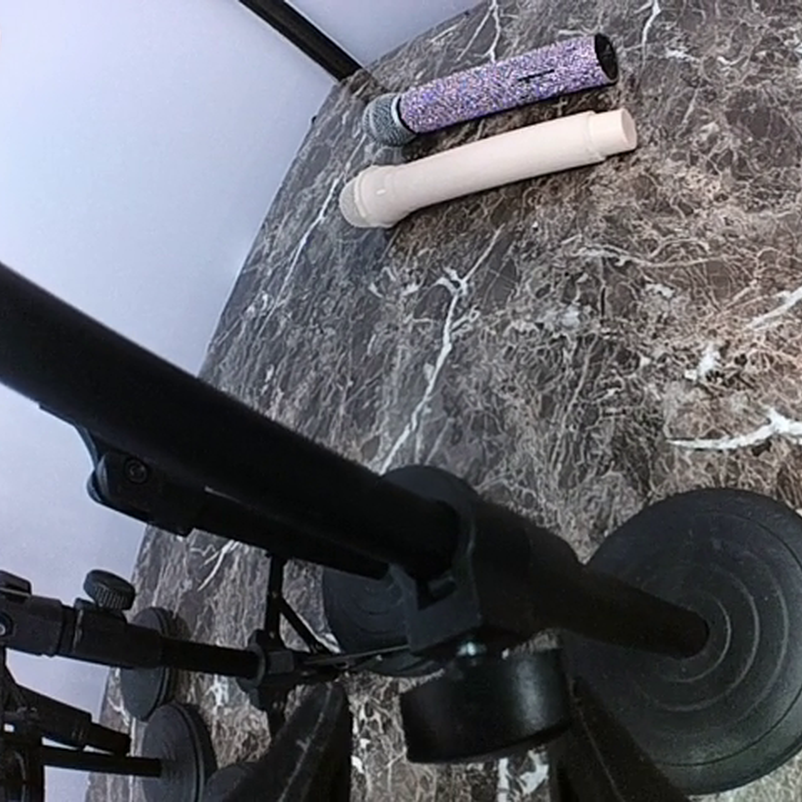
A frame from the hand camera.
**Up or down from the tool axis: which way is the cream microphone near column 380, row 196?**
up

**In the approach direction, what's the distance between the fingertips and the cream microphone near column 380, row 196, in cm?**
36.1

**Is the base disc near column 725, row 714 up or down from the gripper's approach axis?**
down

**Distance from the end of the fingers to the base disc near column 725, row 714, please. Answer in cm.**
12.7

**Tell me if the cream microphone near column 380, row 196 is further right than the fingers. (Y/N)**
N

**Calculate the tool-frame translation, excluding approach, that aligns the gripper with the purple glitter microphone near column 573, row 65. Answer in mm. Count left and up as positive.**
(-85, 157)

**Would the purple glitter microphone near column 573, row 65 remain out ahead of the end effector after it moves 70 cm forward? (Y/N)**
N

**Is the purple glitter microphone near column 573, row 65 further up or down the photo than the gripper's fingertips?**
up

